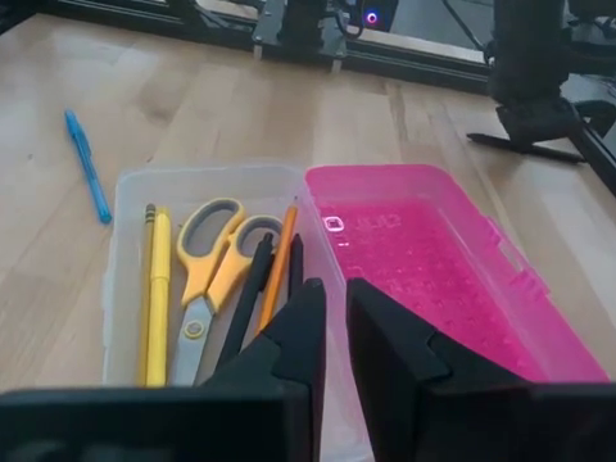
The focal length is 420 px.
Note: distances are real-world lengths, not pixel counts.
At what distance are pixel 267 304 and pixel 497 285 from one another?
6.86 inches

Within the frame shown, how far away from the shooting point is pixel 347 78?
21.85 inches

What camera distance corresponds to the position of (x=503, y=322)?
0.963 feet

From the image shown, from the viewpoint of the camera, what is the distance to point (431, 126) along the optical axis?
0.502 meters

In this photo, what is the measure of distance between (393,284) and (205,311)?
135mm

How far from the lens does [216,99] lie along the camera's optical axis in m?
0.458

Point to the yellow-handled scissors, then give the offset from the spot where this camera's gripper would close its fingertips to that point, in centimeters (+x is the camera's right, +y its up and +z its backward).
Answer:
(211, 262), offset (-7.3, -0.3, -16.6)

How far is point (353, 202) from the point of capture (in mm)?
361

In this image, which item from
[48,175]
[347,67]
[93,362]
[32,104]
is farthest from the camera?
[347,67]

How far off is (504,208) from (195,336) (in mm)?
313

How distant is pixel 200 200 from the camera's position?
1.047 ft

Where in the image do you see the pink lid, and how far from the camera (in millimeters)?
[431,268], 322 millimeters

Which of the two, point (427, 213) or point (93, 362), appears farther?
point (427, 213)

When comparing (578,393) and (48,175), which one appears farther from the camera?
(48,175)

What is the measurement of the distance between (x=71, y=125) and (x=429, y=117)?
15.48 inches

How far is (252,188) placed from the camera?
0.326m

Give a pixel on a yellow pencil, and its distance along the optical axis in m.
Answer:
[157, 295], 0.247 m

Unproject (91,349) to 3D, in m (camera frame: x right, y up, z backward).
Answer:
(-0.121, -0.066, -0.231)

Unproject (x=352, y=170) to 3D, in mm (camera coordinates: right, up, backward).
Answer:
(37, 51, -350)

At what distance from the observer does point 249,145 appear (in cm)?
40.5
